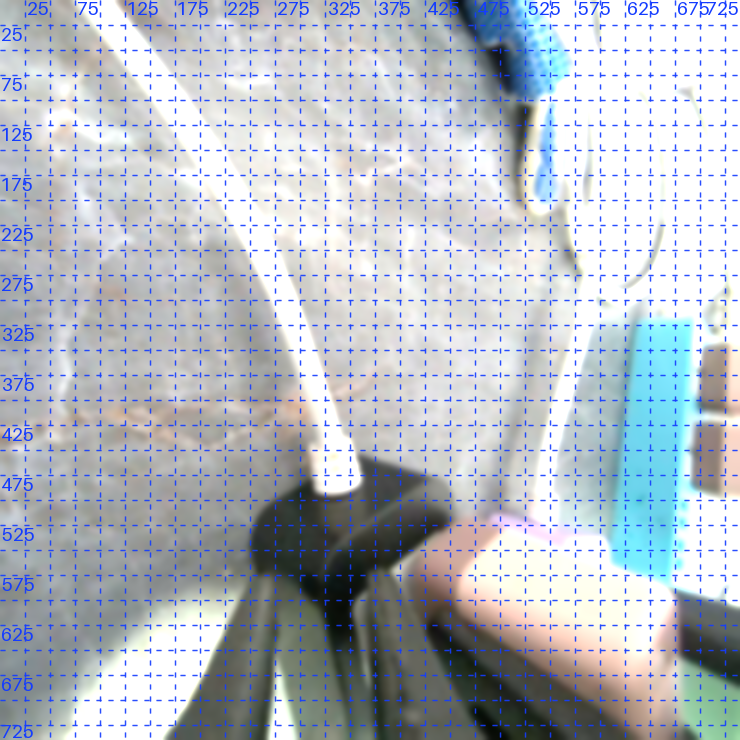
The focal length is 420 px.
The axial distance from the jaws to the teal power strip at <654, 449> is 14.2cm.
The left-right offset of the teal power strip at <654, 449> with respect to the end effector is 21.2cm to the right.
